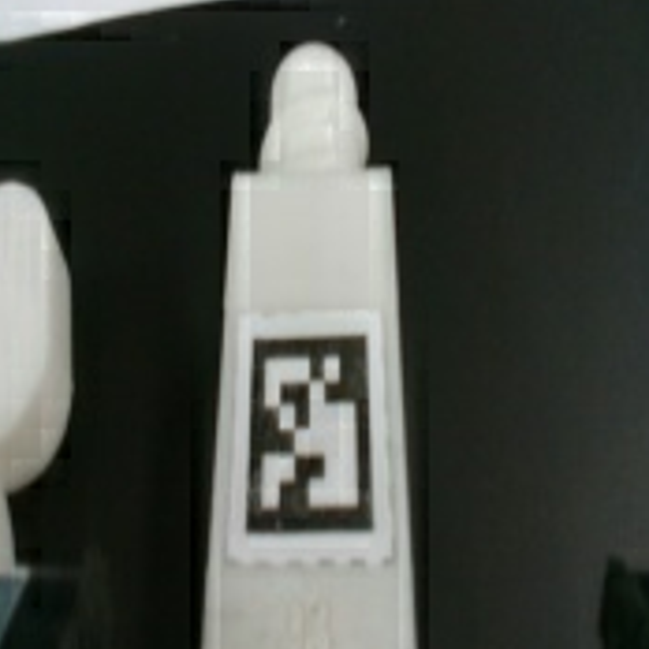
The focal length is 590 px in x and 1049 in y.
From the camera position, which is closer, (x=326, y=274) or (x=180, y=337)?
(x=326, y=274)

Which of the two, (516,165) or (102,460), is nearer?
(102,460)

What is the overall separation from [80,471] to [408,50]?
0.338 ft

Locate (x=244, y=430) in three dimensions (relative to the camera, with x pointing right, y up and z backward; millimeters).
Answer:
(-13, -10, -94)

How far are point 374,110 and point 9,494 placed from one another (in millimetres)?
100

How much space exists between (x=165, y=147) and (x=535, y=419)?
98 millimetres

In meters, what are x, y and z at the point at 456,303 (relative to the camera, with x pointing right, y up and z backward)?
(0.030, 0.003, -0.136)

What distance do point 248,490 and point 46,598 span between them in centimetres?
2.9

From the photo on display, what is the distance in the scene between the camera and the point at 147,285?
140mm

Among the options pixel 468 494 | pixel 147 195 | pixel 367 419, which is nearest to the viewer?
pixel 367 419

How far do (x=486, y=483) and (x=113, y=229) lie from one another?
0.309ft

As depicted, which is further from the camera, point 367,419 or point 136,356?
point 136,356

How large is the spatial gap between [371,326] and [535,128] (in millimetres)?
75

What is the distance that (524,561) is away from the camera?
117 millimetres

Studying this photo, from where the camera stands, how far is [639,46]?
0.525 ft

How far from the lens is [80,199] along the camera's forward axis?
14.8 centimetres

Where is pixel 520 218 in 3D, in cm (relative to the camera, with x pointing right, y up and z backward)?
(4.7, 1.4, -14.3)

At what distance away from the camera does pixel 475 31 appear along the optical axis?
164mm

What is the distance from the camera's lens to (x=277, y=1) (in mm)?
170

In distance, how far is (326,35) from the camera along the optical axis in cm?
16.4

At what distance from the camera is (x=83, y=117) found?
0.16 meters

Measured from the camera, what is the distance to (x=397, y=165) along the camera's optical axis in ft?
0.49

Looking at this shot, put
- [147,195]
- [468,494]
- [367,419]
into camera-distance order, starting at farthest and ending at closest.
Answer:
[147,195] → [468,494] → [367,419]
